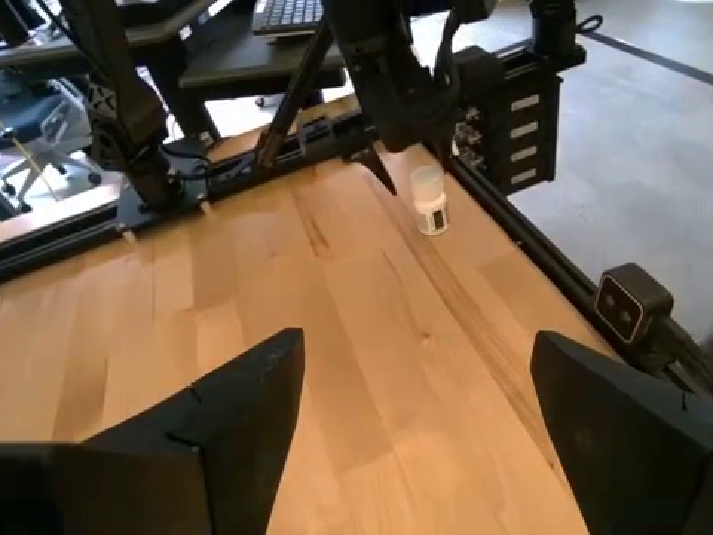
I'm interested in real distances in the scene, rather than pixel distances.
Input: How far is point (621, 427) to point (52, 240)? Roughly is fine.
Output: About 77 centimetres.
Input: If you measured straight from point (244, 397) to point (712, 110) with a ruler, what would you get? Roughly is fine.
Output: About 229 centimetres, straight-line.
Input: Distance of point (244, 397) from the lens? Roughly is fine.
Output: Roughly 7 centimetres from the viewpoint.
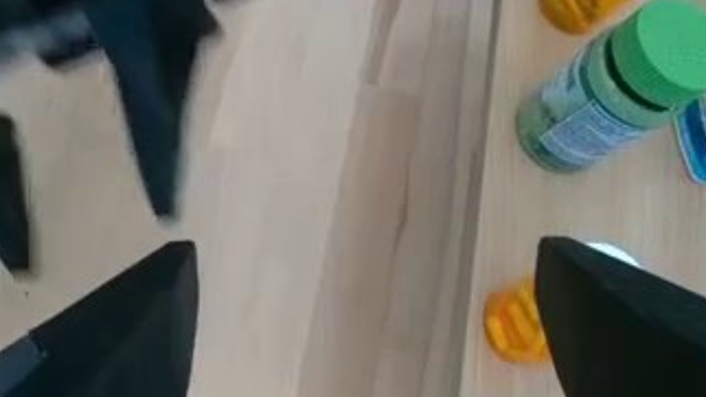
Input: How far is point (176, 363) to point (108, 222)? Roughly is fine.
Output: About 37 centimetres.
Input: If you measured straight from point (696, 189) to point (465, 66) with a ruler, what would you get? Roughly is fine.
Output: About 21 centimetres, straight-line.
Input: Distance of point (194, 393) from the lens? Roughly is fine.
Output: Roughly 42 centimetres from the viewpoint.
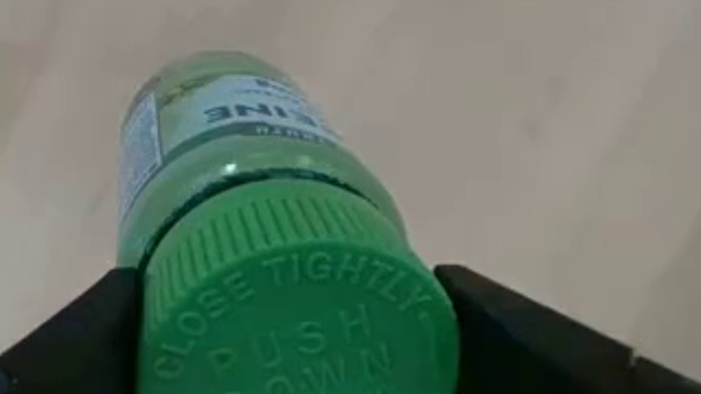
Input: How far is point (285, 40) to point (79, 209)? Roughly is fine.
Output: About 9 centimetres.
Input: If you measured straight from point (263, 204) to point (62, 143) with a ruler, what would you get? Roughly is fine.
Output: About 15 centimetres, straight-line.
Input: Distance of point (285, 40) from the lens? Roughly is fine.
Output: Roughly 23 centimetres from the viewpoint.
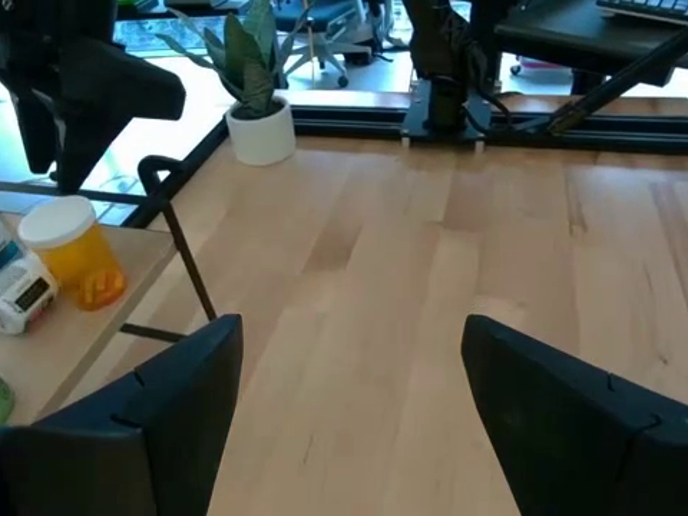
Input: How far is point (16, 316) to point (684, 261)? Roughly is fine.
Output: About 60 centimetres.
Input: If you measured straight from point (301, 192) to point (293, 349) with a ruler, what would you get? Roughly is fine.
Output: About 27 centimetres, straight-line.
Input: Distance of point (258, 423) from the lens? Roughly is fine.
Output: Roughly 39 centimetres from the viewpoint.
